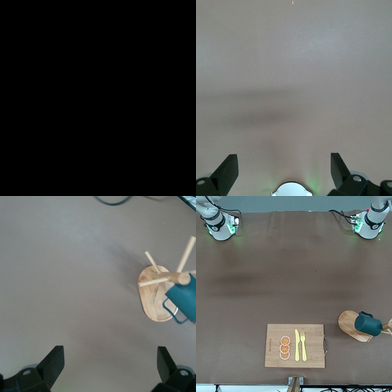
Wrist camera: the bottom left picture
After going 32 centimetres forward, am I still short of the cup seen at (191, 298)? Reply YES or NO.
NO
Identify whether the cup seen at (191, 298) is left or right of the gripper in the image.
The cup seen at (191, 298) lies to the gripper's right.
